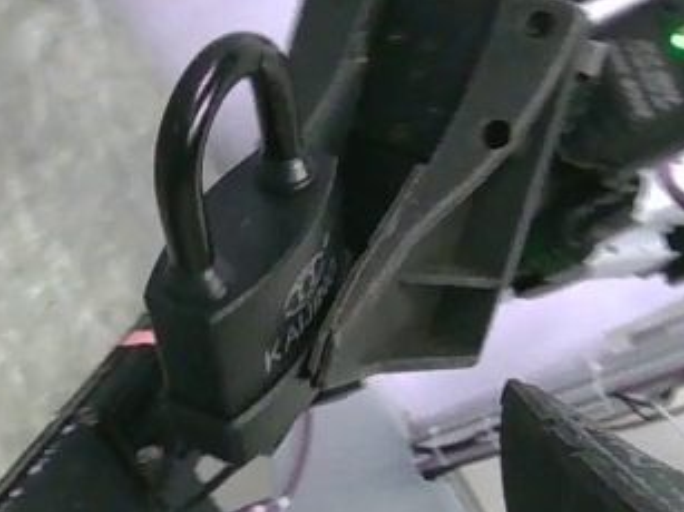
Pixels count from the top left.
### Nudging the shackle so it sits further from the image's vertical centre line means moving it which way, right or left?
left

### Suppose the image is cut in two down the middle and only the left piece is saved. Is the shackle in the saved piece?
yes

